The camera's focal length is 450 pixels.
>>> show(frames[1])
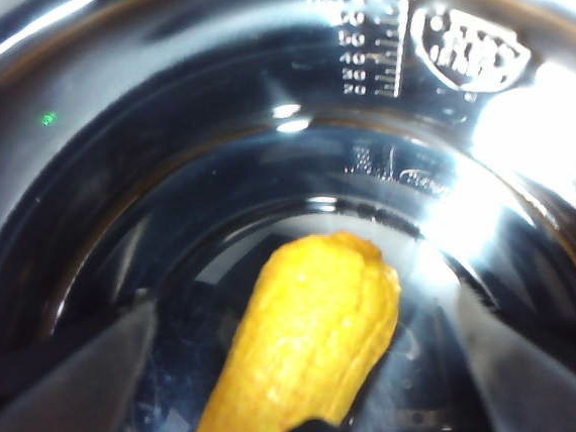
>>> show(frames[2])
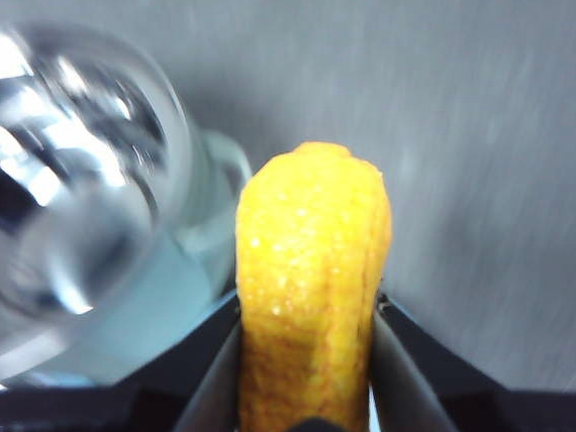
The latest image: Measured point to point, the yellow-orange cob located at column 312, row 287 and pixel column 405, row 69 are 38.6 centimeters apart.
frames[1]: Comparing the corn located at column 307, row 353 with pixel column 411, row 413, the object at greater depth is pixel column 411, row 413.
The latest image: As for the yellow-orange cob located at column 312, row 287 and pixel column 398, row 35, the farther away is pixel column 398, row 35.
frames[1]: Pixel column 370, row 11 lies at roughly 10.3 centimeters from the camera.
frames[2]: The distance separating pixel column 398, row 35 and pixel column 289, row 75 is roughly 11.7 centimeters.
